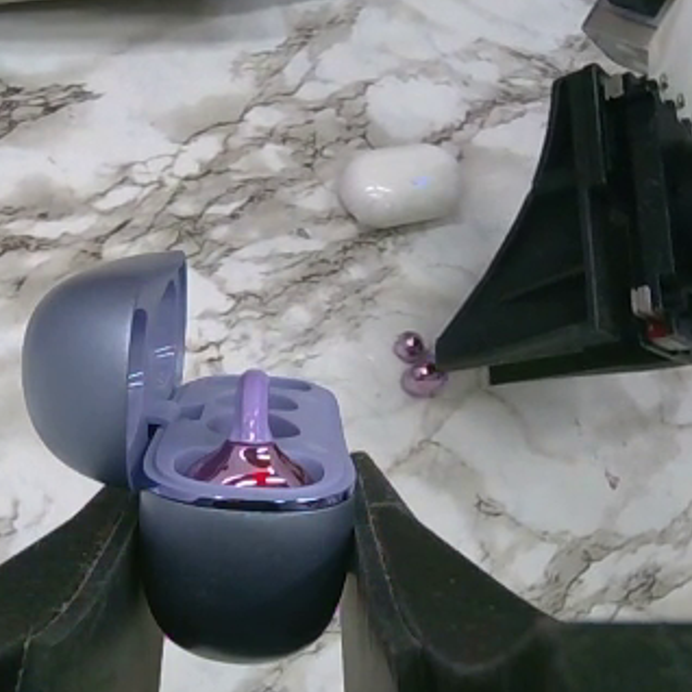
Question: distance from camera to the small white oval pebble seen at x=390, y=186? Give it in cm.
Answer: 40.3 centimetres or so.

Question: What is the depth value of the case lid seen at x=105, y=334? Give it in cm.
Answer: Close to 12.1 centimetres.

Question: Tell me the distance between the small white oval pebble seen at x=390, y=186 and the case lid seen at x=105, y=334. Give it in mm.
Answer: 302 millimetres or so.

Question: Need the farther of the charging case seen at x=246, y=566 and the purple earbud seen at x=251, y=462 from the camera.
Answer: It would be the purple earbud.

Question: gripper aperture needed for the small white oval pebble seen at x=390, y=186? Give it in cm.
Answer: Roughly 3.8 centimetres.

